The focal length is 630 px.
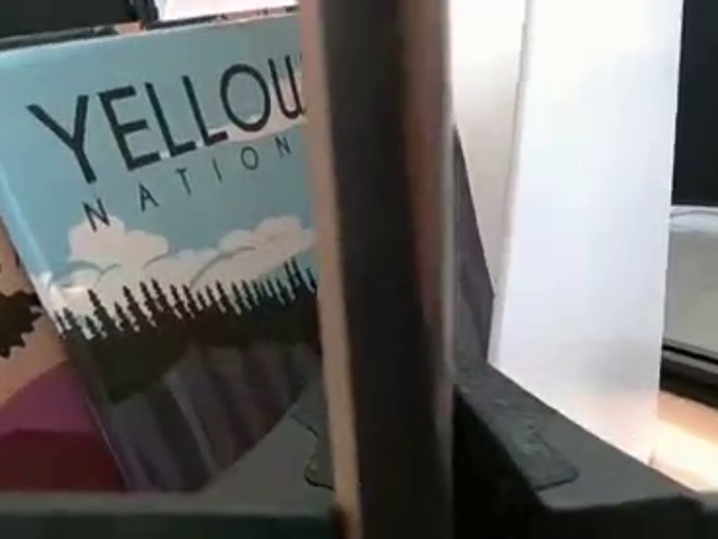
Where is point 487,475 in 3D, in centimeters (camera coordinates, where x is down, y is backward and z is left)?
(2.3, -7.1, -1.4)

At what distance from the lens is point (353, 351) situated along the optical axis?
5.4 cm

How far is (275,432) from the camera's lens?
0.07m

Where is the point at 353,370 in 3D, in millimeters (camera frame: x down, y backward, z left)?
(9, -54, 1)

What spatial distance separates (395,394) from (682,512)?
0.02 metres

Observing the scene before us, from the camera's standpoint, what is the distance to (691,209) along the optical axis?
247.2cm

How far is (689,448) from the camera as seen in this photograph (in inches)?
11.82

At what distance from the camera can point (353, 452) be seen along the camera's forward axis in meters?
0.06

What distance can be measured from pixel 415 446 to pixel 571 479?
16 mm

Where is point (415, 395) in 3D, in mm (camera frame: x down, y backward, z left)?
(11, -56, -5)

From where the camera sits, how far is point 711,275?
2.01 meters

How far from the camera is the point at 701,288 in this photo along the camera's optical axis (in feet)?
6.37

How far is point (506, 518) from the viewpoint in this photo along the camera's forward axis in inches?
2.59

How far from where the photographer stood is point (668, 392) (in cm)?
34.1
